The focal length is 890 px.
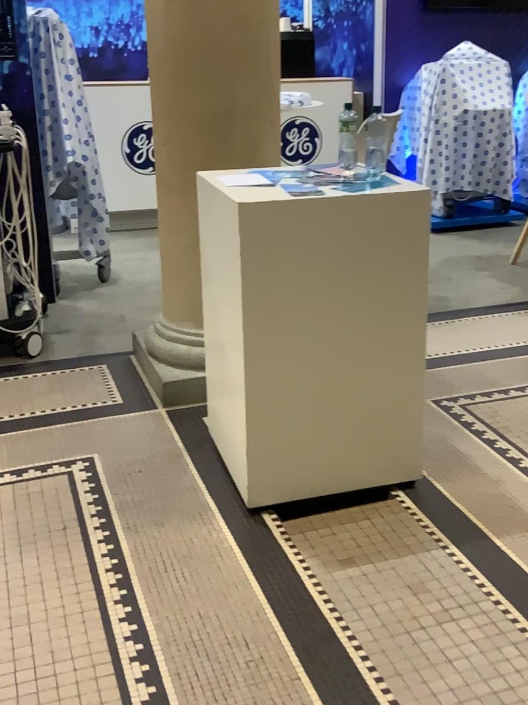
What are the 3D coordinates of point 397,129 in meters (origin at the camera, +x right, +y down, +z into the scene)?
(0.46, -0.77, 3.05)

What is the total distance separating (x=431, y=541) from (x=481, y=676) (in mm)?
576

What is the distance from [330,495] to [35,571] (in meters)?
0.92

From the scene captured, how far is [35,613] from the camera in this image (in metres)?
2.38

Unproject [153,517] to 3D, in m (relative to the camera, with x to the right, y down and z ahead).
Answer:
(-0.34, 0.51, 2.83)

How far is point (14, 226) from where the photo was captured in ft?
13.7

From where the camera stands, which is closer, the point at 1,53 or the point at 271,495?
the point at 271,495

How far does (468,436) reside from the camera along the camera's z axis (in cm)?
330

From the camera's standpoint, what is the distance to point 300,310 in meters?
2.65

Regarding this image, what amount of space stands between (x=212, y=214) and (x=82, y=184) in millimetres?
2343

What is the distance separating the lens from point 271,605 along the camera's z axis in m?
2.39

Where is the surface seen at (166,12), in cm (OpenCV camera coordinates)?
(-37, -127, 328)

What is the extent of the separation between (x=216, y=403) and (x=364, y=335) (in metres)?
0.64

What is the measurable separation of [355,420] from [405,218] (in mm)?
654

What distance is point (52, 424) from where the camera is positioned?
351 cm

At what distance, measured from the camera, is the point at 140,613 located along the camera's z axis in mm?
2357

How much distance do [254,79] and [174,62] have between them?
0.33 m

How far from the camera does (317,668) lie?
2.15 metres

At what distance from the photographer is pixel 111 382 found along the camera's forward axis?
12.8ft
